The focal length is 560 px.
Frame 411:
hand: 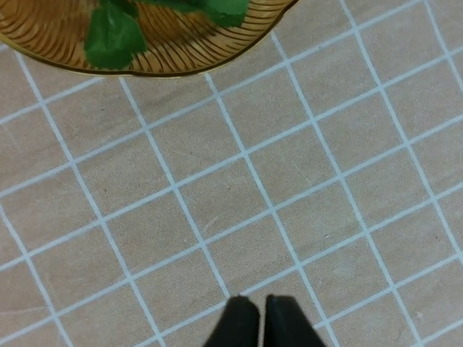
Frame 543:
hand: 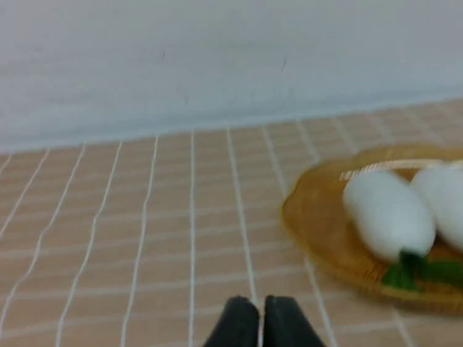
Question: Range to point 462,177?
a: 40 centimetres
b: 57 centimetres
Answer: a

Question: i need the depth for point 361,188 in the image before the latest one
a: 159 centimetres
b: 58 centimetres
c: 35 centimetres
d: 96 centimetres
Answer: c

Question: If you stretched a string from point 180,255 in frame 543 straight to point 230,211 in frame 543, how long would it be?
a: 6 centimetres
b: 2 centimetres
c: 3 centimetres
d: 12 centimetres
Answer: a

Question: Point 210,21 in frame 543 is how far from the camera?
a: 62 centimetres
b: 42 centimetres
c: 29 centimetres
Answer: a

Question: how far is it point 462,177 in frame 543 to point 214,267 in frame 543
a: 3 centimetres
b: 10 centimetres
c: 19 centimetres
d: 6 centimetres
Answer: c

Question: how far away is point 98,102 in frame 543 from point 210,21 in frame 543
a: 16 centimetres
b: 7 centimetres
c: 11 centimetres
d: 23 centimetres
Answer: a

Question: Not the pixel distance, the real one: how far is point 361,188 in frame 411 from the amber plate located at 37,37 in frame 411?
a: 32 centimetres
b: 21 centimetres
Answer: b

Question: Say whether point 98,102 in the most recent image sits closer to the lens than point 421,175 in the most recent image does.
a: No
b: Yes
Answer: a

